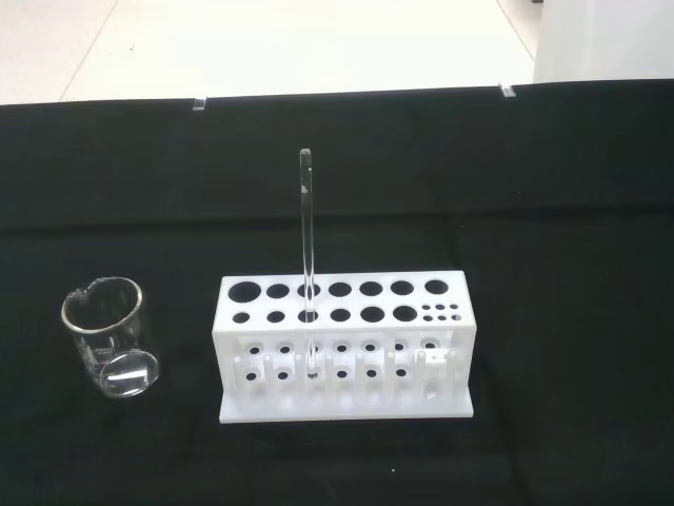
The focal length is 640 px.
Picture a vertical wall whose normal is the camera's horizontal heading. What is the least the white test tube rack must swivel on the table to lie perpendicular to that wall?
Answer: 90°
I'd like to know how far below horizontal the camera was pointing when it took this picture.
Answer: 41°
